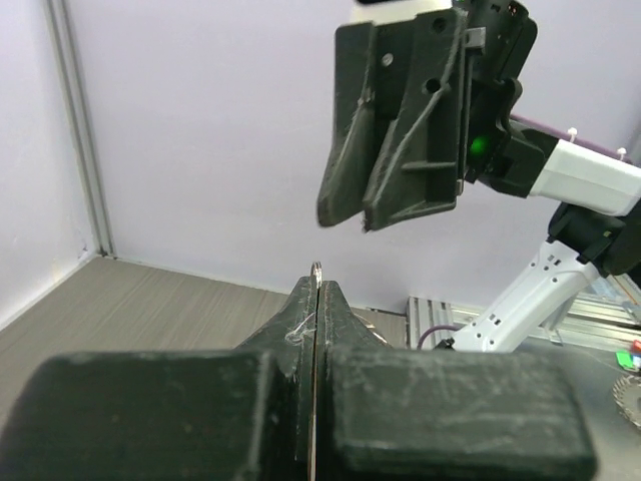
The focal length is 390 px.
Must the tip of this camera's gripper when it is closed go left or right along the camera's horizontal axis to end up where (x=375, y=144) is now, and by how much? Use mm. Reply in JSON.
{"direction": "right", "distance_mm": 33}

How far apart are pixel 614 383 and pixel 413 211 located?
75.9 cm

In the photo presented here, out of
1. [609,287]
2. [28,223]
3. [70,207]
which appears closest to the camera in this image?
[28,223]

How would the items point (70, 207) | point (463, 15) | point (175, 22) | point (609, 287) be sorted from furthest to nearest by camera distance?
point (609, 287)
point (70, 207)
point (175, 22)
point (463, 15)

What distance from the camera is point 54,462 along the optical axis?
0.096 ft

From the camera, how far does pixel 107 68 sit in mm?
730

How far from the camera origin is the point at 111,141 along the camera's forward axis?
80.2 centimetres

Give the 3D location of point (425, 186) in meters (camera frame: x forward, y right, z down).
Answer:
(0.208, 0.055, -0.029)

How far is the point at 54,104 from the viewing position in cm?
72.7

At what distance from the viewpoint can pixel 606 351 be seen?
2.551ft

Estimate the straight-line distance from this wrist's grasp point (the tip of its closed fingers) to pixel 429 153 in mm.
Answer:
105

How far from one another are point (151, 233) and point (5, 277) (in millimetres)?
281

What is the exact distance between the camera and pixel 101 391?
33 millimetres

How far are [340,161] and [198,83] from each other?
25.04 inches

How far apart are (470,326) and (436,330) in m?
0.255

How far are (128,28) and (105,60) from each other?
8.0 centimetres

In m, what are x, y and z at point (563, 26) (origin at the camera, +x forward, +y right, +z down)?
(0.578, 0.362, -0.321)

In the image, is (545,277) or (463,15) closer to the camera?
(463,15)

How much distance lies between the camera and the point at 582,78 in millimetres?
605

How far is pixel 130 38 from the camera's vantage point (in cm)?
69.7

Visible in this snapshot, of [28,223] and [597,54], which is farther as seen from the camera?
[28,223]

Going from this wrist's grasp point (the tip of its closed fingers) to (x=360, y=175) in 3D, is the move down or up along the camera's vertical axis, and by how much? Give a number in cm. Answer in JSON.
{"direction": "up", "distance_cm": 5.1}

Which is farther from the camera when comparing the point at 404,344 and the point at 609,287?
the point at 609,287

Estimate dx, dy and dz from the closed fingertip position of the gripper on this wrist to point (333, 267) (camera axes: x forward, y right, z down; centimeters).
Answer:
(70.4, 2.9, 3.7)

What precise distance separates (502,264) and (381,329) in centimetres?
27.7

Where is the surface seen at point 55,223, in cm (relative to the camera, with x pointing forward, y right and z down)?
(78.2, -53.4, -3.7)

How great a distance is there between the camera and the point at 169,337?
0.697 m
